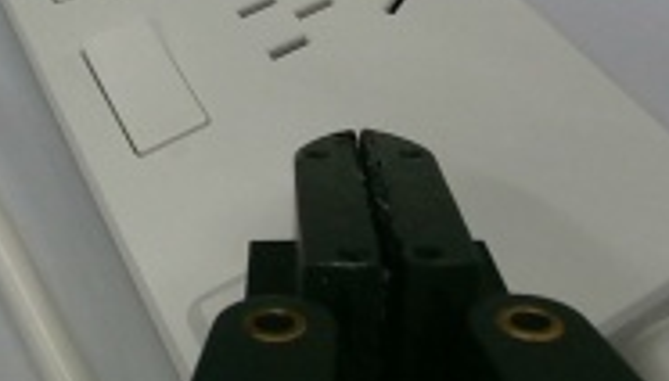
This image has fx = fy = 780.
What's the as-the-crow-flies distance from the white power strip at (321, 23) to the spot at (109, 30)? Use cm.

4.0 centimeters

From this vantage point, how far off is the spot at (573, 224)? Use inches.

4.7 inches

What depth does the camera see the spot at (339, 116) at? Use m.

0.131 meters

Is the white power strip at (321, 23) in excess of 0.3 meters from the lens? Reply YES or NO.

NO

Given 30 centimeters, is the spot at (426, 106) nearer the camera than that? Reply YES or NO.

YES

